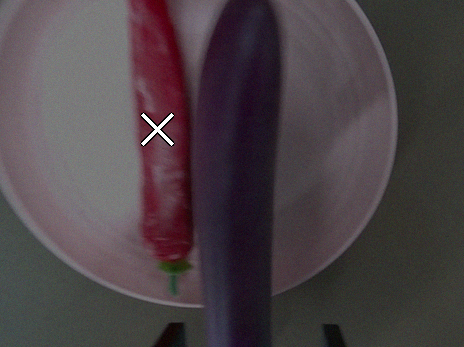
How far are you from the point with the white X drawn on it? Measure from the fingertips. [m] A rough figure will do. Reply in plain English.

Around 0.11 m, I'd say.

